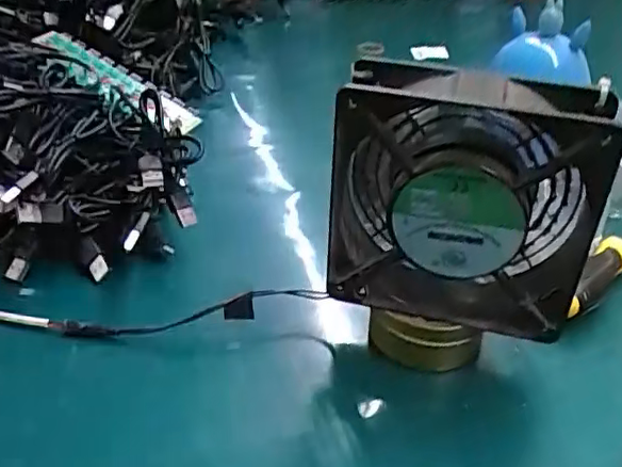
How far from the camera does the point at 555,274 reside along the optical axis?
0.322m

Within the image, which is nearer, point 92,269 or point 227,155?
point 92,269

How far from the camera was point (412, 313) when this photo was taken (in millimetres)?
338

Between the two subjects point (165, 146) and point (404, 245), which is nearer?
point (404, 245)

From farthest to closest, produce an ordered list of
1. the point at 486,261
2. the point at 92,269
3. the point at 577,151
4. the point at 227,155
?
the point at 227,155 > the point at 92,269 > the point at 486,261 > the point at 577,151

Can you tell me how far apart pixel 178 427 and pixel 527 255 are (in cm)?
19.8

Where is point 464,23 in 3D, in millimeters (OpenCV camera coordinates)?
(252, -342, 1068)

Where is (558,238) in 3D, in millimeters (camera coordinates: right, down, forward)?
(129, 2, 339)

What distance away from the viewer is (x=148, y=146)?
1.388ft

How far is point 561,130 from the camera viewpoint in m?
0.261

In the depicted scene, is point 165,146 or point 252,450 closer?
point 252,450

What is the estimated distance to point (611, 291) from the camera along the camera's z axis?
40.9cm

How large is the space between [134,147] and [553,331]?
268 mm

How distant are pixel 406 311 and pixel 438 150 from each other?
8.9 cm

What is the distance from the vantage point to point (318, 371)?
1.209 ft

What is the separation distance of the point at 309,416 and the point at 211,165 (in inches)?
10.11

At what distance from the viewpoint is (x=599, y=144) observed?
263 millimetres

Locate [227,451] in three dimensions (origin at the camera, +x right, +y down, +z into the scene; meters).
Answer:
(-0.039, 0.102, 0.308)

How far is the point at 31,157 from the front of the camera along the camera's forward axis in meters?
0.394

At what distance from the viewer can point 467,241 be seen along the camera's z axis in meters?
0.305

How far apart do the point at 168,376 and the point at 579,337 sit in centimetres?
23.4

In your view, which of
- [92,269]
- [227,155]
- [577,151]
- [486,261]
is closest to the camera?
[577,151]
